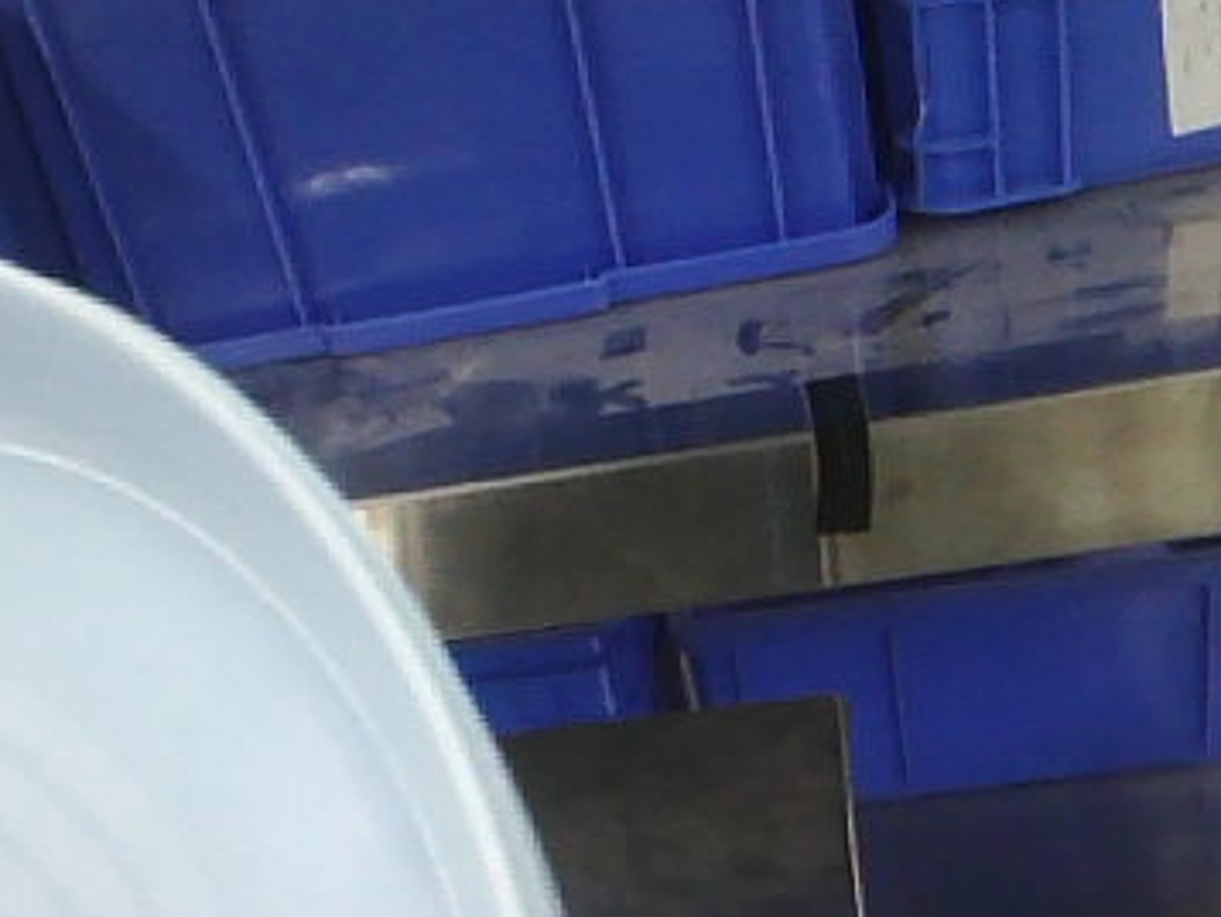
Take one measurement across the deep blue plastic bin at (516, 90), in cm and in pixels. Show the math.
Physical size ≈ 30.7 cm
Endpoints: (48, 169), (854, 34)
Apparent size = √((854 - 48)² + (169 - 34)²) = 817 px
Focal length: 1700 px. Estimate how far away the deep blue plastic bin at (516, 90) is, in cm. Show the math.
Distance from the camera = focal length × physical size / apparent size = 1700 × 30.7 / 817 = 63.9 cm
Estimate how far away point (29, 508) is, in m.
0.157
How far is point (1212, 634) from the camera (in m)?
1.079
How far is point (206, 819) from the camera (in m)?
0.150
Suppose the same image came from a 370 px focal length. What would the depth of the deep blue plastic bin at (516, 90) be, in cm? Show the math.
Distance from the camera = focal length × physical size / apparent size = 370 × 30.7 / 817 = 13.9 cm
